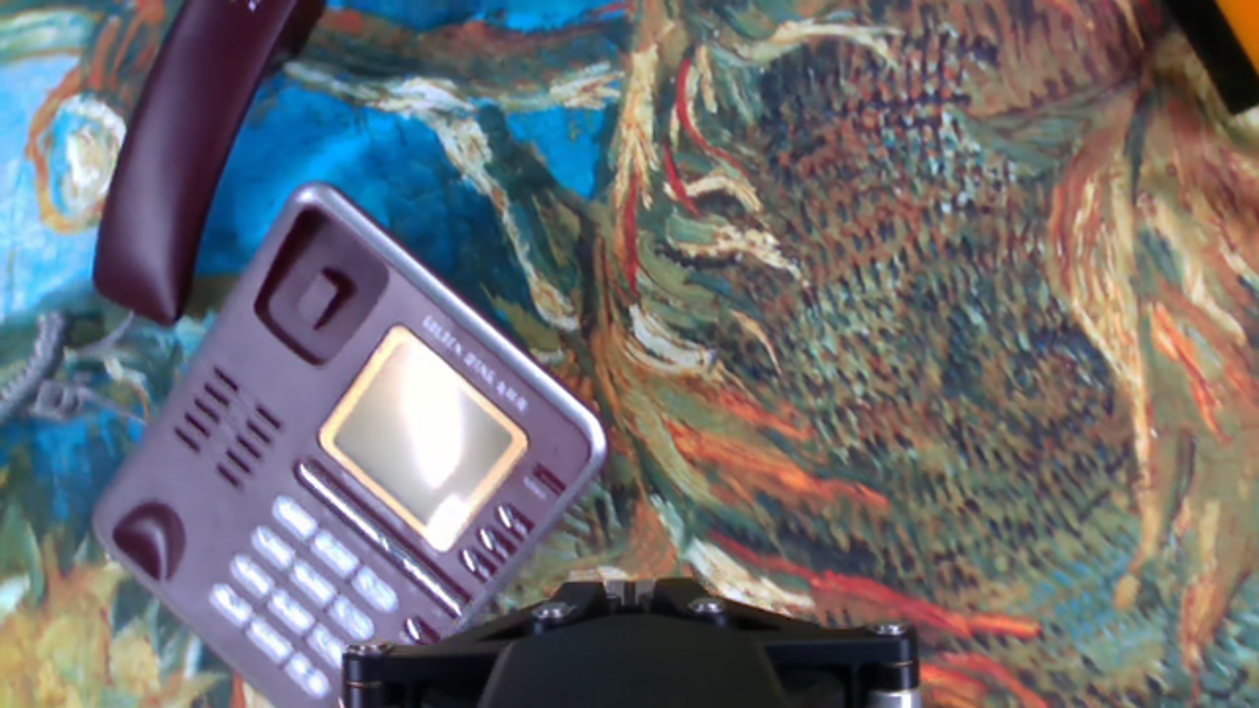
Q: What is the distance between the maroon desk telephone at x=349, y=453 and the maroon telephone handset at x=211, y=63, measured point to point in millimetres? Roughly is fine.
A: 185 millimetres.
